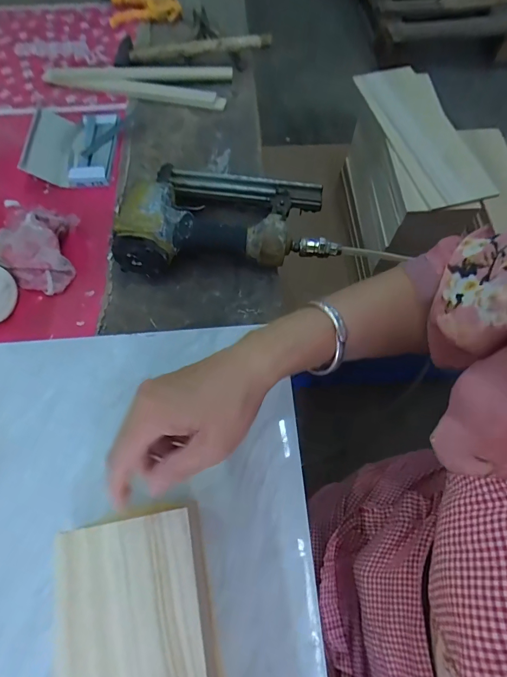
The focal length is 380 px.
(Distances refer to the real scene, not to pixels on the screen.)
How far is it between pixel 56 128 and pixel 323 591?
69.5cm

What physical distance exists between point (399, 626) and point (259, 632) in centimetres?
11.7

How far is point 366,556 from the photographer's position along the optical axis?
369 mm

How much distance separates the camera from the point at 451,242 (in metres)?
0.325

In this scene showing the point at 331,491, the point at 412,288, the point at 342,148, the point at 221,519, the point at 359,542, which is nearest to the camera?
the point at 412,288

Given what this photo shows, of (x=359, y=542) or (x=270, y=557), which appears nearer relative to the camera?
(x=270, y=557)

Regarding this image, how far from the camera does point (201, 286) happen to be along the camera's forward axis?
0.455 meters

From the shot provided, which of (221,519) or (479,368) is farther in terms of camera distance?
(221,519)

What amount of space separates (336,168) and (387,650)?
937 mm

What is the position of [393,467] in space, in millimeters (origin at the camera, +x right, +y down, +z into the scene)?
(167, 153, 451)

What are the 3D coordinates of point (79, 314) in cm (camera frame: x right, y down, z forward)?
(-20.4, -2.8, 44.5)

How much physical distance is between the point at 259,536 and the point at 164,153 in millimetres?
508

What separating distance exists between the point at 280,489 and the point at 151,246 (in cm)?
28.1

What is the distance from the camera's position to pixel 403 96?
0.645 m

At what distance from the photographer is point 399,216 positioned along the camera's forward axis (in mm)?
524

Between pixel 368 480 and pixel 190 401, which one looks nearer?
pixel 190 401

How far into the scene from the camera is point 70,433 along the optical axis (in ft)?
1.236

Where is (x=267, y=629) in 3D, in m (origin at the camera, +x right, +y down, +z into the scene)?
(0.011, 0.239, 0.311)

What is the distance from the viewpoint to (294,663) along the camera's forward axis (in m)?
0.306

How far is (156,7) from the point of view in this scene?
666 millimetres

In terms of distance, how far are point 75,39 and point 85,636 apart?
32.79 inches

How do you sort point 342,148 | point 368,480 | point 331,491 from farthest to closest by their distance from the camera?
point 342,148 → point 331,491 → point 368,480

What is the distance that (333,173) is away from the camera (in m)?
0.964
